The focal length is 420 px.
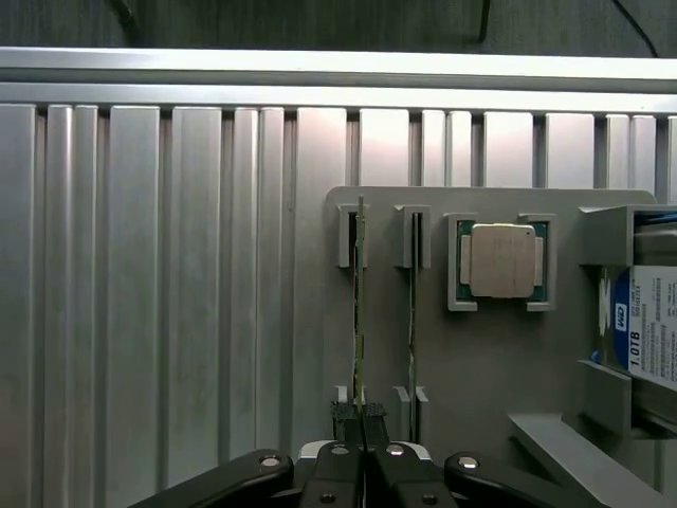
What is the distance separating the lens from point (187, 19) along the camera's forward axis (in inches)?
43.18

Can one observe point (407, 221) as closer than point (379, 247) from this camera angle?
Yes

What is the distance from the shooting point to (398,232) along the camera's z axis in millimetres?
256

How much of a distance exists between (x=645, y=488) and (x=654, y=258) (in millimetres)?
108

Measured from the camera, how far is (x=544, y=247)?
24.9 cm

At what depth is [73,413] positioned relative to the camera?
0.264 meters

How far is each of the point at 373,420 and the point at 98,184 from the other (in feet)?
0.776

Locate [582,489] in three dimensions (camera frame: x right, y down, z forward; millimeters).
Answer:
(109, 103, 184)

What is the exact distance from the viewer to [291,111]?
0.873ft

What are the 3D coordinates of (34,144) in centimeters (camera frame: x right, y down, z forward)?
(-19.4, -7.3, 26.3)

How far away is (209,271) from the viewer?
264 millimetres

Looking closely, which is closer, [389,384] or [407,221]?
[407,221]

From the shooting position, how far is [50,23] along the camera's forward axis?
109.1 centimetres

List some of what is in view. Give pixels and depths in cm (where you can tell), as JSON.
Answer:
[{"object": "flat grey holder tray", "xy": [475, 360], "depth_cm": 25.8}, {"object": "processor", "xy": [504, 260], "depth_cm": 24.4}, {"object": "table", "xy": [160, 265], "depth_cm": 26.4}, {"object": "ram", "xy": [360, 308]}]

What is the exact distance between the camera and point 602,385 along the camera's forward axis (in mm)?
240

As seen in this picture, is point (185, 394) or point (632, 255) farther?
point (185, 394)

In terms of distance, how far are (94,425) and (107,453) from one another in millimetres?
19

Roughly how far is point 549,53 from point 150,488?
131.9cm
